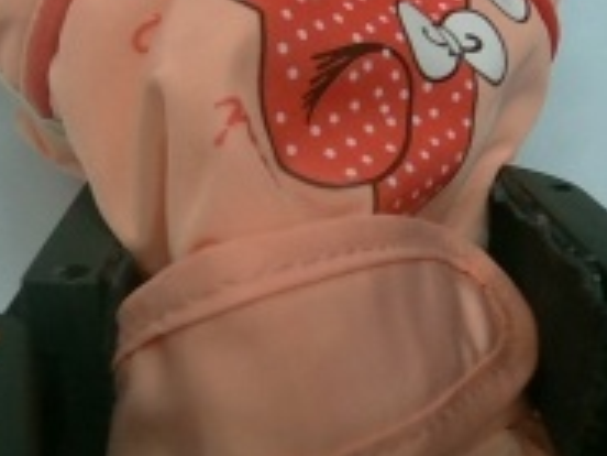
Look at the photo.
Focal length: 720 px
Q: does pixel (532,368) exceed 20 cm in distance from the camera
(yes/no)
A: No
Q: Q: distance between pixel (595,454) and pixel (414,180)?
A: 3.7 cm
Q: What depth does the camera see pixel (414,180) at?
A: 8.6 cm
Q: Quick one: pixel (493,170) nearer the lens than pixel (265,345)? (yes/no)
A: No
